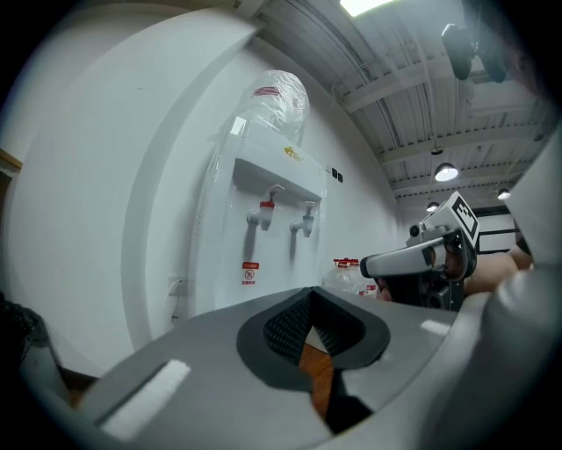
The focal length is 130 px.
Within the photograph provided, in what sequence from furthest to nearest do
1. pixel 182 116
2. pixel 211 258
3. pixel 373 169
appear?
pixel 373 169
pixel 182 116
pixel 211 258

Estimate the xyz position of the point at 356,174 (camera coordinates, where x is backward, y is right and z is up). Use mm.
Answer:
(-1770, 1096, 739)

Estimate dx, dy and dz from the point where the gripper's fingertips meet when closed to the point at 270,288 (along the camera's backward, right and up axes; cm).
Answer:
(-15.8, -3.8, -8.8)

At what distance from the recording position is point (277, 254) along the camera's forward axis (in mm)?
288

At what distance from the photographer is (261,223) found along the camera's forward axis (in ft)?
0.72

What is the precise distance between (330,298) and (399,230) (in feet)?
22.67

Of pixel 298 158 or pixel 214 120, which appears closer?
pixel 298 158

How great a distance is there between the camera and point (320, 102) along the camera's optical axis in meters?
1.34

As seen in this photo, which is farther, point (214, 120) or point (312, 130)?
point (312, 130)

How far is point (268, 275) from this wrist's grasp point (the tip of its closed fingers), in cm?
17.4

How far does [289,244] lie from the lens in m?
0.31

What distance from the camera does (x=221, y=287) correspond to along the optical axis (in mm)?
203

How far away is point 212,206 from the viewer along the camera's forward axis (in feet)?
0.59

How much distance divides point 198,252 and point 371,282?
1569 millimetres

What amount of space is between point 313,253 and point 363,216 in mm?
1819

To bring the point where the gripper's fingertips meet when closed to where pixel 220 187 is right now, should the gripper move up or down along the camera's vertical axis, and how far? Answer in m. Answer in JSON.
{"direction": "up", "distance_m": 0.109}

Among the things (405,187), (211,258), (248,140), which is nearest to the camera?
(211,258)

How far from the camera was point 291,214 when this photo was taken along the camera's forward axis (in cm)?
32.3

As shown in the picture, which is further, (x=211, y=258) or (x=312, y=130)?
(x=312, y=130)

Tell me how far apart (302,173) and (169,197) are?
21.77 inches

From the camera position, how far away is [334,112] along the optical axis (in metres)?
1.54

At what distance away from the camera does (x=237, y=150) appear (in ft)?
0.67

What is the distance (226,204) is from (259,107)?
0.34 m

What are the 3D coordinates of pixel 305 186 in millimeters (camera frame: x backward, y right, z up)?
(-309, 51, 89)

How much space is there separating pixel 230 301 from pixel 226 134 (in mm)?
299

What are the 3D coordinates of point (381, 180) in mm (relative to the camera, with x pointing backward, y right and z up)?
(-2902, 2548, 1123)

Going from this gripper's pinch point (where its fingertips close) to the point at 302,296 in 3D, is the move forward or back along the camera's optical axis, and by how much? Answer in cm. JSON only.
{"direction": "back", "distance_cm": 2.2}
